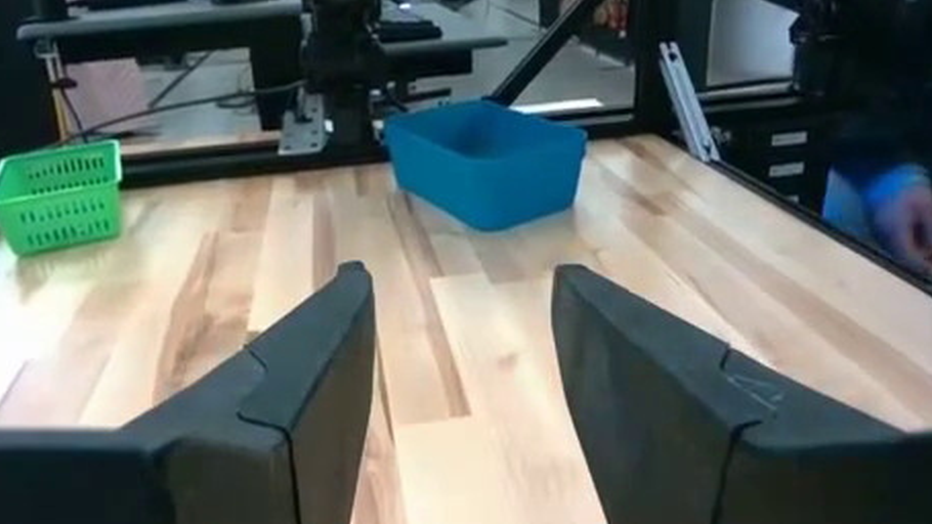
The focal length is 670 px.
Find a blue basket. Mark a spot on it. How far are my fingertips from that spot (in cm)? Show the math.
Where the fingertips would meet: pixel (466, 292), depth ≈ 11.0 cm
Blue basket: pixel (515, 162), depth ≈ 55.3 cm
Forward = object depth − fingertip depth = 55.3 − 11.0 = 44.3 cm
Right of the fingertips ≈ 8.1 cm
Down from the fingertips ≈ -3.0 cm
Total distance = √(forward² + right² + down²) = √(44.3² + 8.1² + (-3.0)²) = 45.1 cm
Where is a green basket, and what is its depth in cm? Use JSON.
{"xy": [52, 201], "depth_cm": 57.5}
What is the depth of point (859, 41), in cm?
76.3
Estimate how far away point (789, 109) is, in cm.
79.0
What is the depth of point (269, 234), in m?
0.595
